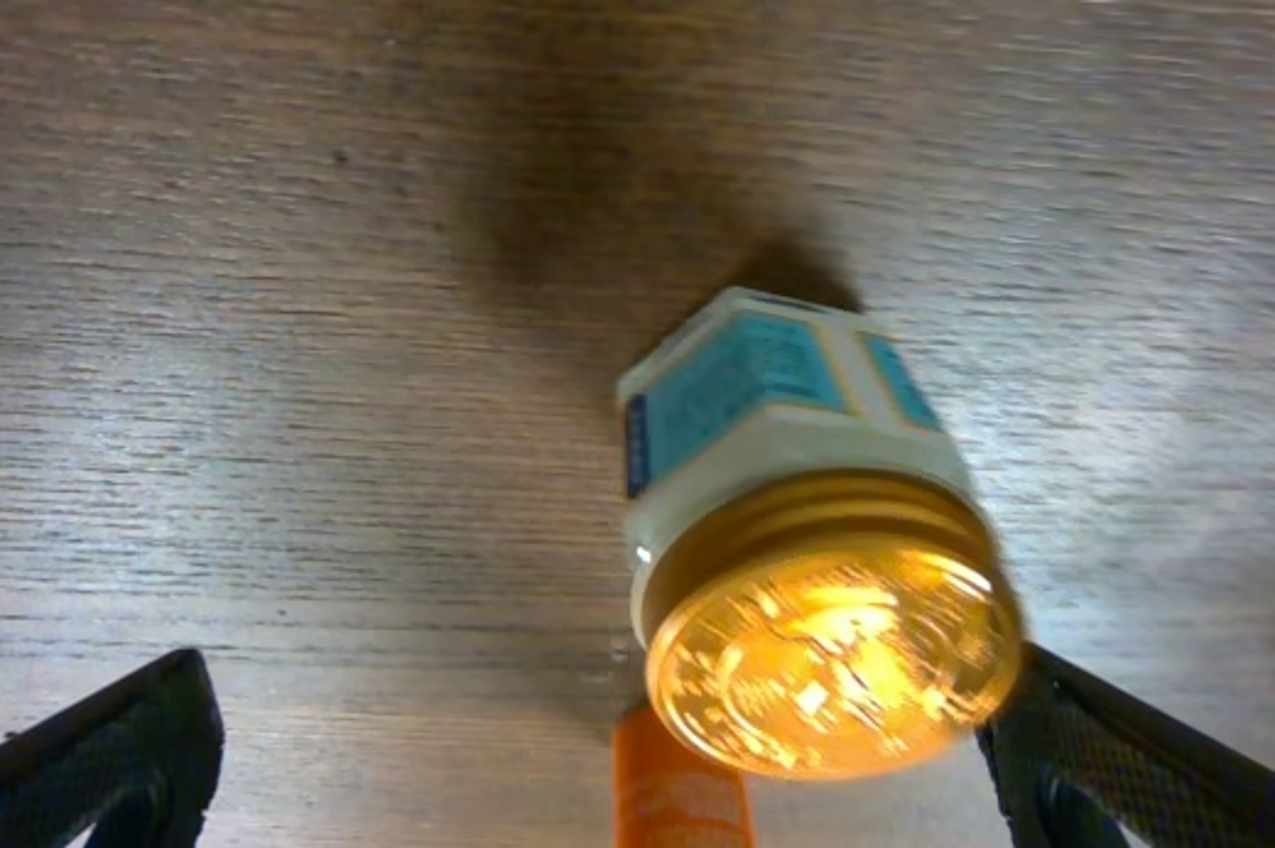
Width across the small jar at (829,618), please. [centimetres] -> approx. 3.6 centimetres
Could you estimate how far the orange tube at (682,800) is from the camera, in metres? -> approx. 0.148 metres
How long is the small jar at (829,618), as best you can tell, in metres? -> approx. 0.061 metres
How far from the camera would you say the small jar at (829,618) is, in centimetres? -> approx. 7.6 centimetres
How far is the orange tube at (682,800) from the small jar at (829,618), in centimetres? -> approx. 8.9 centimetres
